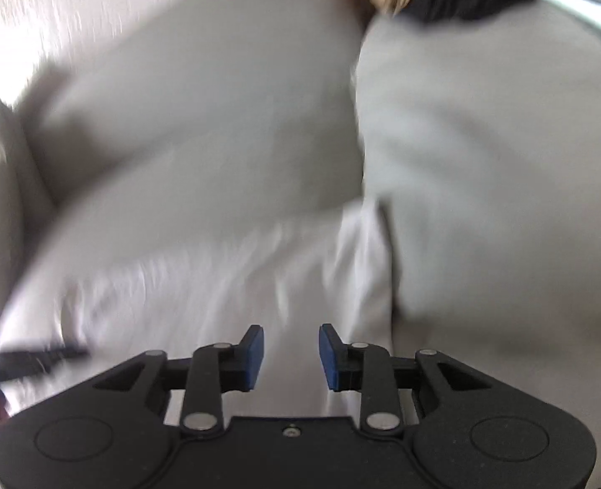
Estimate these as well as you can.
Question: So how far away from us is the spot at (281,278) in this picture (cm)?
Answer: 22.6 centimetres

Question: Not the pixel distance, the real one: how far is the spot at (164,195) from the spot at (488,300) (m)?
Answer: 0.386 metres

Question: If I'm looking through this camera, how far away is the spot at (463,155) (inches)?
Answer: 6.6 inches

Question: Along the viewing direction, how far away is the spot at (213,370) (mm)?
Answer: 77 millimetres

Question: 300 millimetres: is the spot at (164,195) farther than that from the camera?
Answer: yes

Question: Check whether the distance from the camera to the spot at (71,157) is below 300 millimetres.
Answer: no

